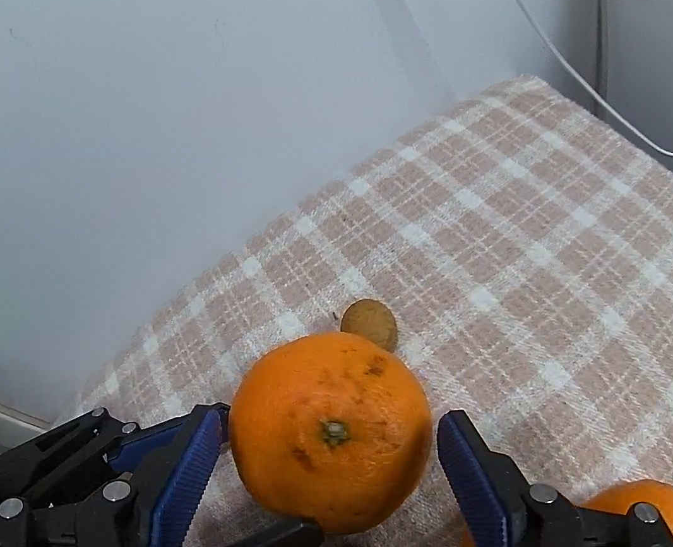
Range to the orange at pixel (331, 440)?
a) 70 millimetres
b) 49 millimetres
c) 34 millimetres
d) 101 millimetres
d

Quick one: depth of the cloth at pixel (544, 270)?
a) 91 millimetres
b) 150 millimetres
b

From where this photo was taken, how far away is the point at (548, 468)?
a) 195 millimetres
b) 60 millimetres
c) 109 millimetres
c

Between the cloth at pixel (544, 270) and the orange at pixel (331, 440), what's the distance?
a) 28 millimetres
b) 114 millimetres
c) 230 millimetres
d) 56 millimetres
b

